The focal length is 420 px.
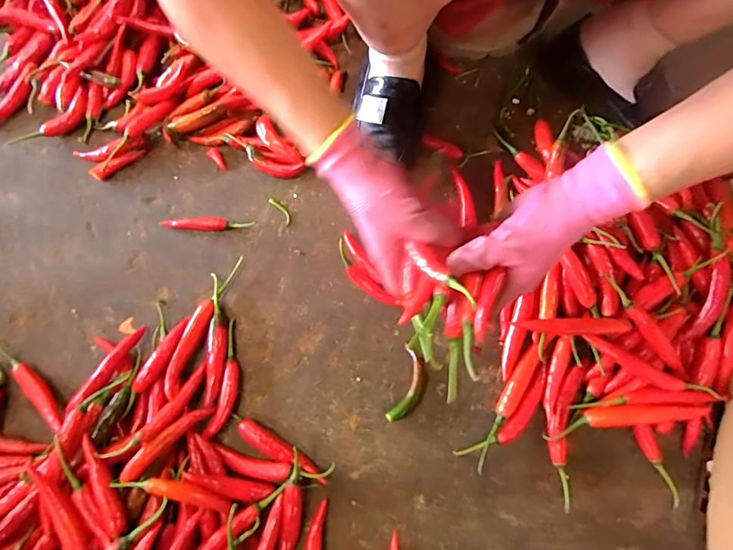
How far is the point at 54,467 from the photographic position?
443 millimetres

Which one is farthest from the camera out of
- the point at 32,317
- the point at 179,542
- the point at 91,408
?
the point at 32,317

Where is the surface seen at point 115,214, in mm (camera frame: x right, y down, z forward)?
(-335, -81, 567)

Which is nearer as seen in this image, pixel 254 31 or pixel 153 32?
pixel 254 31

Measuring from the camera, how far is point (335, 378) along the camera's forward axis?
20.13 inches

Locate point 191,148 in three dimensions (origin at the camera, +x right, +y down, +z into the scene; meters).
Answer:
(-0.243, -0.176, 0.588)

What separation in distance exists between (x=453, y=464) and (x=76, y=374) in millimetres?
463

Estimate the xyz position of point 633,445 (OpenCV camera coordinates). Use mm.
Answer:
(317, 202, 504)

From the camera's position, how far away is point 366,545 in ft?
1.531

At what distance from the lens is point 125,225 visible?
1.842 ft

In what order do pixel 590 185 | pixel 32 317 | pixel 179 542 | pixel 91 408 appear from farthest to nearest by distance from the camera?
pixel 32 317 → pixel 91 408 → pixel 179 542 → pixel 590 185

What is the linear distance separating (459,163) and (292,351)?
1.092 feet

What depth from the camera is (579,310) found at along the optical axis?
509 millimetres

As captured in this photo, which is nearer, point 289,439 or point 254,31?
point 254,31

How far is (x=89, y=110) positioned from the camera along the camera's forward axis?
59.2cm

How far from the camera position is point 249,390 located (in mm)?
510

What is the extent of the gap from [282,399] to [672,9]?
0.583m

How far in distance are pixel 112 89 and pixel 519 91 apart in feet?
1.888

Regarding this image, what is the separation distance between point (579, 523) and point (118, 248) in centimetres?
64.7

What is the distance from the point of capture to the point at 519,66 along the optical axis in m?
0.609

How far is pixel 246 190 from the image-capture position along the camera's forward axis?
1.879 feet

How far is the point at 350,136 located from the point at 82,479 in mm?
453
